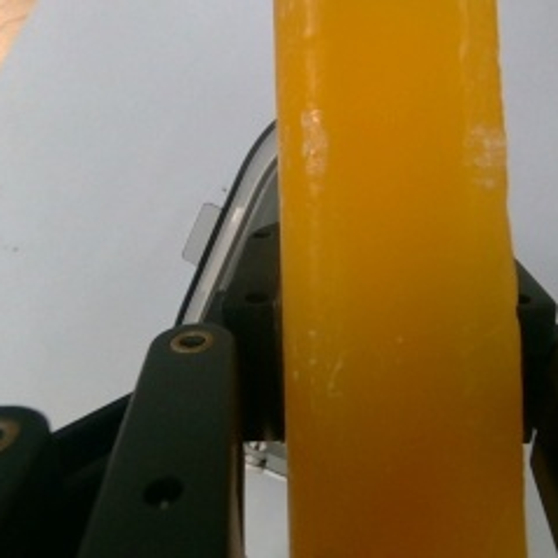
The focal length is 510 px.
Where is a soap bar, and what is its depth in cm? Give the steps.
Position in the image: (400, 330)
Opposite edges: (284, 280), (513, 273)
Size in pixels = √((513 - 284)² + (280 - 273)²) = 229 px
Real size ≈ 3.5 cm
Depth = focal length · real size / size in pixels = 510 · 3.5 / 229 = 7.8 cm
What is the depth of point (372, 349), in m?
0.073
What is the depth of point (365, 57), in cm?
7.6
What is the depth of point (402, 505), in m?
0.072
